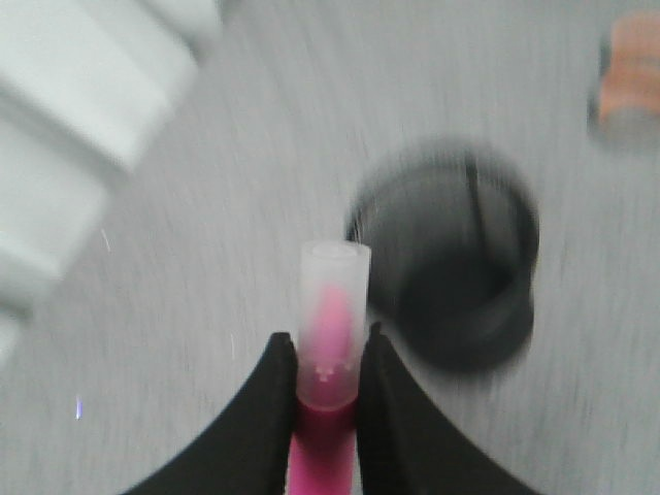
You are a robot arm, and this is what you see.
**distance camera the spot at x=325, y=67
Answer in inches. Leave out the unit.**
19.4

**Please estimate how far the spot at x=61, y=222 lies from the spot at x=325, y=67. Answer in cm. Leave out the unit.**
27.4

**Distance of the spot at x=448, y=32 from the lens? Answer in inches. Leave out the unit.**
18.1

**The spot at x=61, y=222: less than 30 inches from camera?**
Yes.

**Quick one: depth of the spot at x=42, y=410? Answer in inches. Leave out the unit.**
15.7

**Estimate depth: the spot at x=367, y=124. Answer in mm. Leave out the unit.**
440

